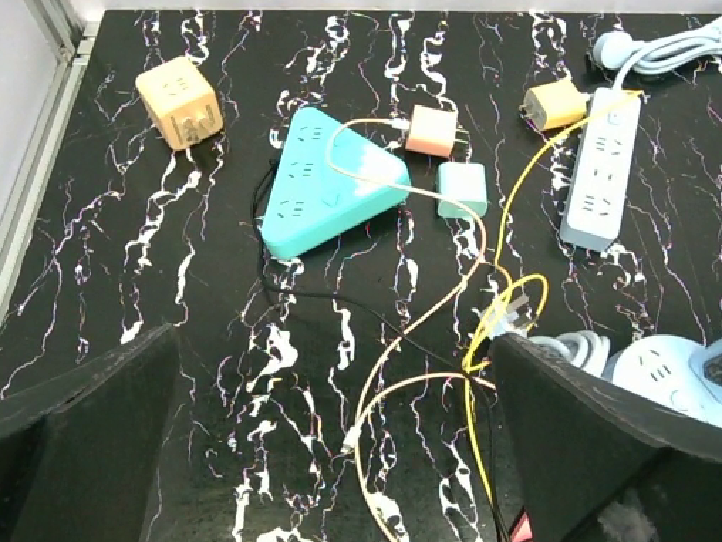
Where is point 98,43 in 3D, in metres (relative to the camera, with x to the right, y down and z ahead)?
(-0.294, -0.255, 0.607)

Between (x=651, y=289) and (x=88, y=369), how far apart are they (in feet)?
1.561

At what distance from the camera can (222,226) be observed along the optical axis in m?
0.498

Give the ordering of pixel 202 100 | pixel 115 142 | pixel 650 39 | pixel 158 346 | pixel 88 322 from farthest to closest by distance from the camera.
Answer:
pixel 650 39 > pixel 115 142 > pixel 202 100 > pixel 88 322 > pixel 158 346

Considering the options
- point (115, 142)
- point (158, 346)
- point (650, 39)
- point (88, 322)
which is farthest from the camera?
point (650, 39)

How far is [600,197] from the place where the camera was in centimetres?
48.6

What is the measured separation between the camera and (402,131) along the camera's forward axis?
552 millimetres

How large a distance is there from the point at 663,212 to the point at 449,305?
0.732 feet

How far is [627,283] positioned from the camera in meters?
0.478

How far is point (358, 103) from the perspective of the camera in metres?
0.570

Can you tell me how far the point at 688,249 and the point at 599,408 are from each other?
1.553 ft

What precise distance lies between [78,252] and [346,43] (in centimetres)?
35.5

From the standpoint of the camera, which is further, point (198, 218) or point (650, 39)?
point (650, 39)

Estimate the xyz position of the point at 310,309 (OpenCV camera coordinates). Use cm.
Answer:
(-4.2, 3.2, 46.3)

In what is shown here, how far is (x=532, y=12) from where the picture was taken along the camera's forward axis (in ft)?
2.093

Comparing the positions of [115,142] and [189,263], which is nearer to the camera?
[189,263]

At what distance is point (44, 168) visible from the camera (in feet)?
1.780

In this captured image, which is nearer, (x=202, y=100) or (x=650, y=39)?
(x=202, y=100)

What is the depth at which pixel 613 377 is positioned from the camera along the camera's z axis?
40.7 centimetres

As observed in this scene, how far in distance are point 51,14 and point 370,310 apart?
0.497 m

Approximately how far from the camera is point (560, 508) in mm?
107

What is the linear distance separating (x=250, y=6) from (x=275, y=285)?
36.1 cm

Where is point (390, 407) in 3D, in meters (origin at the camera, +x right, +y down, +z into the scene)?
(0.022, 0.105, 0.426)
